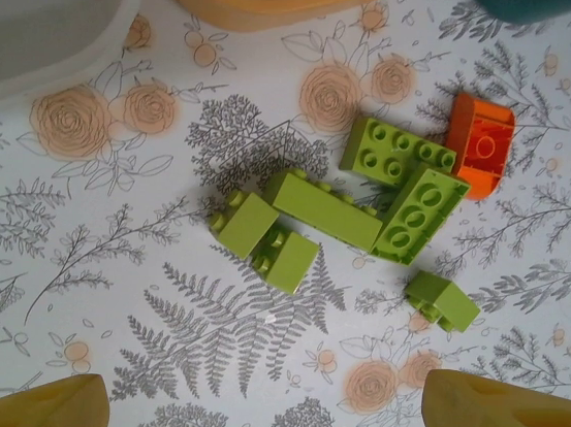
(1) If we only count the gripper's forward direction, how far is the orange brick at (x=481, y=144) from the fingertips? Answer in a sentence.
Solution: The fingertips would come level with the orange brick at (x=481, y=144) after a forward move of 0.181 meters.
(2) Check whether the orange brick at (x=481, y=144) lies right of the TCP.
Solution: Yes
